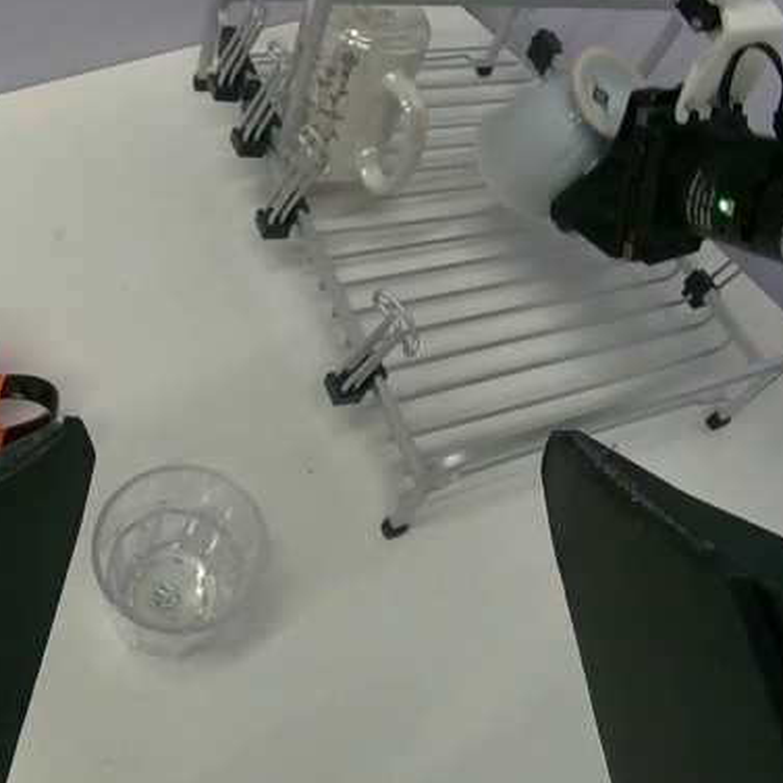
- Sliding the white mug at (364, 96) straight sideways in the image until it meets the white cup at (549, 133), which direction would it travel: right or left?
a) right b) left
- a
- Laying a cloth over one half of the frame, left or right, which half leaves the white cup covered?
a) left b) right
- b
